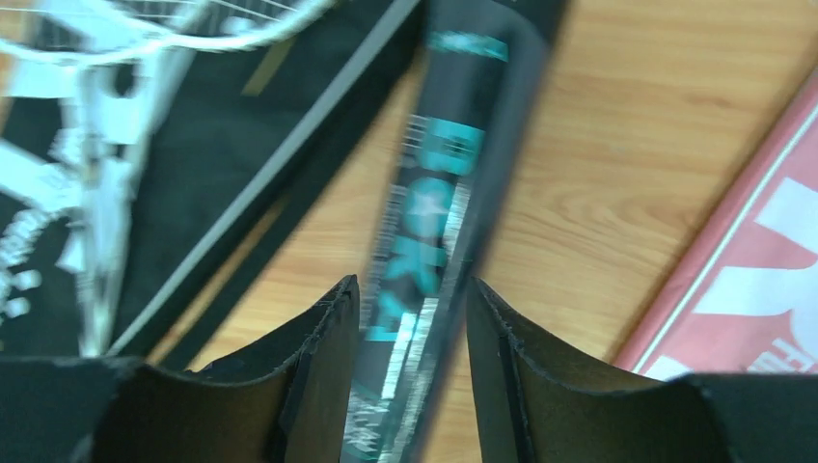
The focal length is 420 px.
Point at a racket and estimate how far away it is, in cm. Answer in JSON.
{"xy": [492, 36], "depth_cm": 18.3}
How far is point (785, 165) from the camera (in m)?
0.217
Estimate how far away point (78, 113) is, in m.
0.263
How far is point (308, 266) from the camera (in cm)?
27.5
